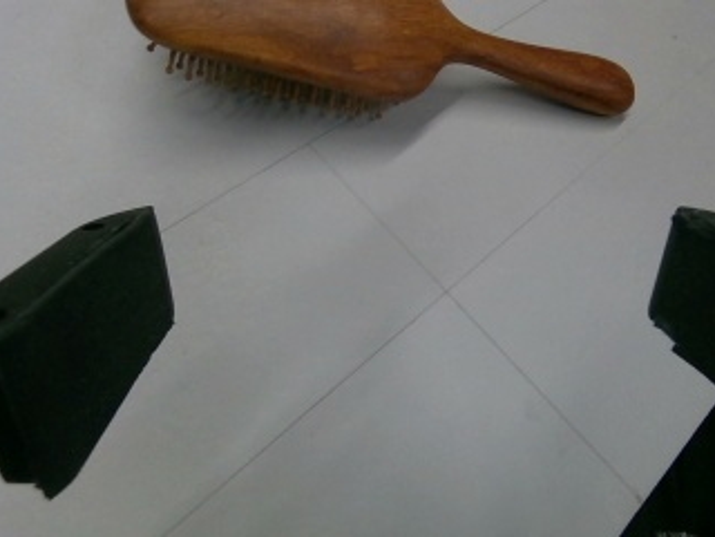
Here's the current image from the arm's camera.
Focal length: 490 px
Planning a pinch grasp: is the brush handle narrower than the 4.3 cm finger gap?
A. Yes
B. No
A
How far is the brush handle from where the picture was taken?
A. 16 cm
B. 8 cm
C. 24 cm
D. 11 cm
C
